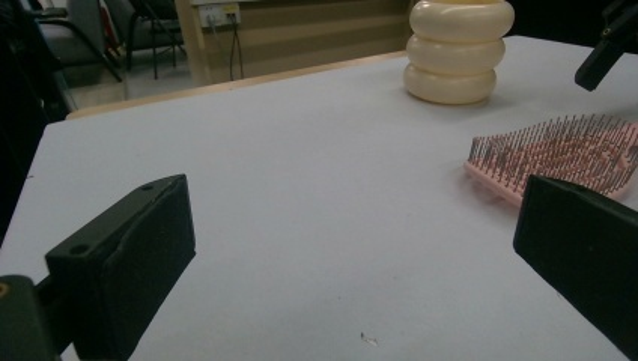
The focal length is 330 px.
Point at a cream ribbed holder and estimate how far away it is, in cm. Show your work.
Pixel: (455, 47)
Endpoints: (408, 51), (504, 51)
Apparent span = 504 − 408 = 96 px
Real span ≈ 9.7 cm
Distance = focal length × real span / apparent span = 330 × 9.7 / 96 = 33.3 cm
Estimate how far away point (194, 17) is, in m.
1.379
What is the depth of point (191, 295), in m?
0.161
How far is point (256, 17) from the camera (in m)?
1.495
